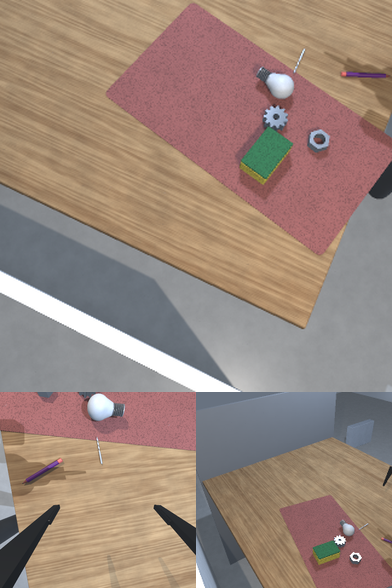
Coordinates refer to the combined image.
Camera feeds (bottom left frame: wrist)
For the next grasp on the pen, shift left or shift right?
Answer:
left
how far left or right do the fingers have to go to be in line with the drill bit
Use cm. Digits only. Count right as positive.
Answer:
-0.5
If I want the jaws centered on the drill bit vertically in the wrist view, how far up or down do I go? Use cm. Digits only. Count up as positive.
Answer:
4.6
